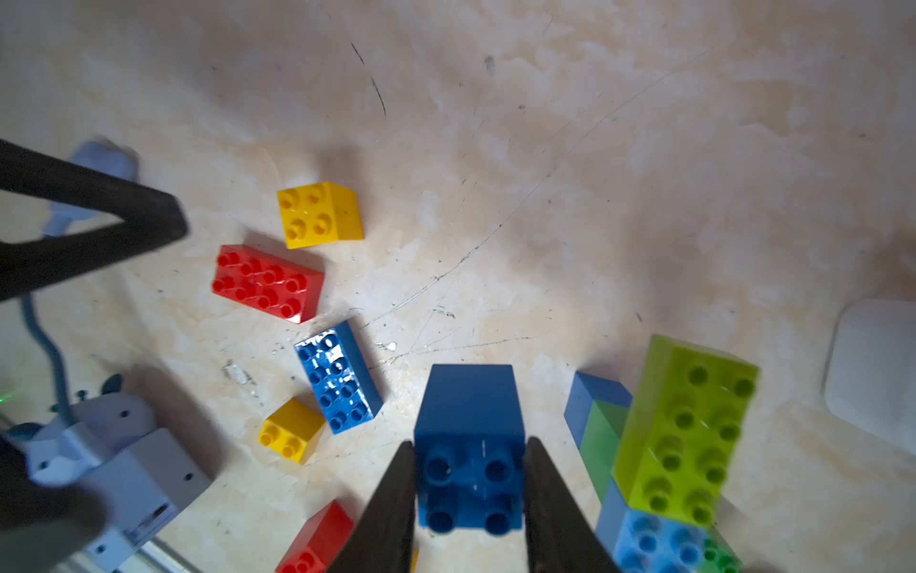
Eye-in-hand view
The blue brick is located 0.9cm from the end effector's fingertips.
